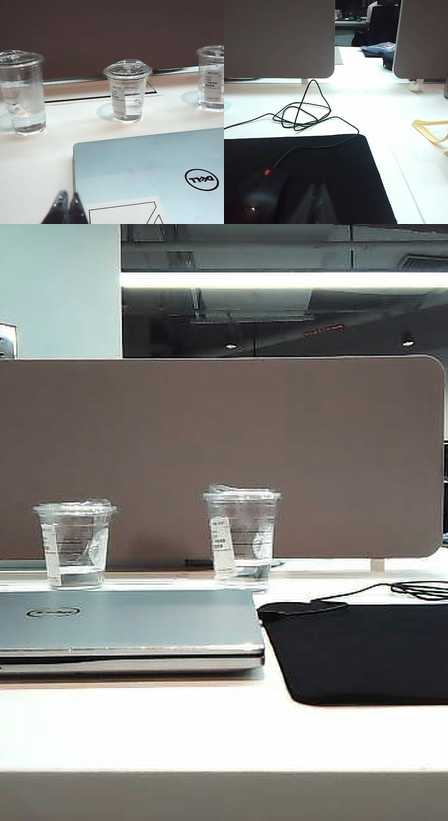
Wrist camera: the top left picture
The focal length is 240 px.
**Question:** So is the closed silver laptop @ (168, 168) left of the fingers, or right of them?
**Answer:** Right

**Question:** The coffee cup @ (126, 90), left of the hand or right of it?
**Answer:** Right

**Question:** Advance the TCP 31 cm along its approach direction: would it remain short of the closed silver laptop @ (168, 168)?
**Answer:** Nope

